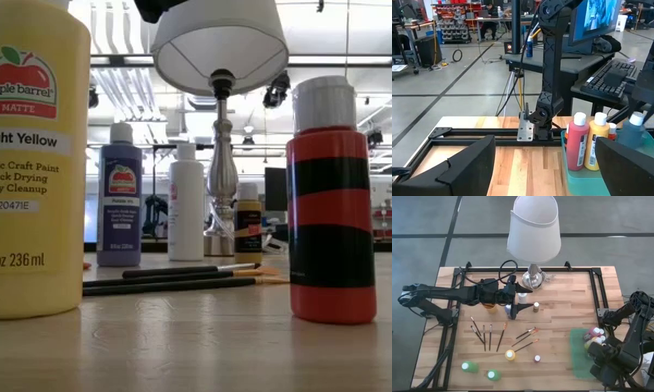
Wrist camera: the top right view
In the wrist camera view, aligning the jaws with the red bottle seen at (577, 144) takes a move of 11.1 cm to the right and 19.0 cm down.
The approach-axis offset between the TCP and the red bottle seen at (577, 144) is 33.0 cm.
